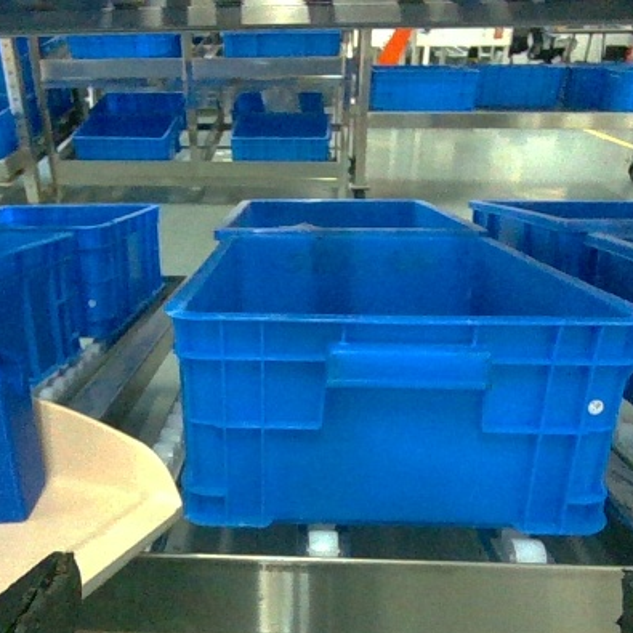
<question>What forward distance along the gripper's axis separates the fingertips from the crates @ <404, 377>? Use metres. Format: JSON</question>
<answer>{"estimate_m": 0.283}</answer>
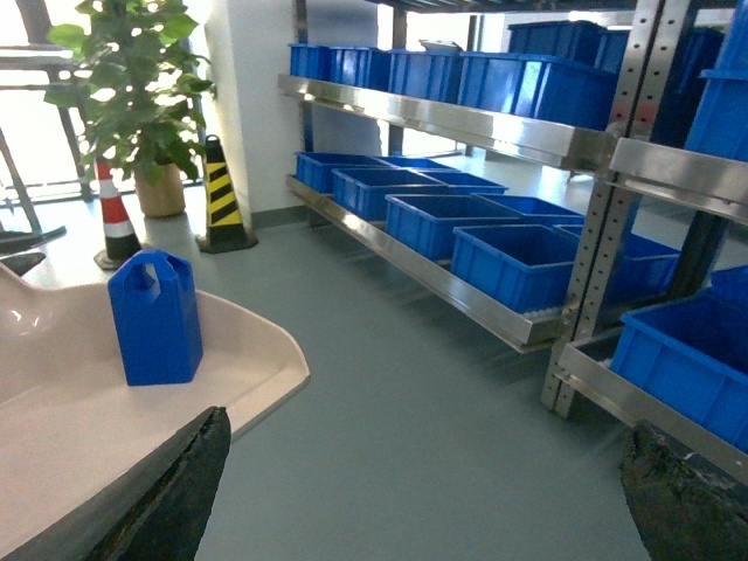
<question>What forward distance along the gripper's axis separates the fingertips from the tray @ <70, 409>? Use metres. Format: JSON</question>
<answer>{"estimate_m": 0.142}</answer>
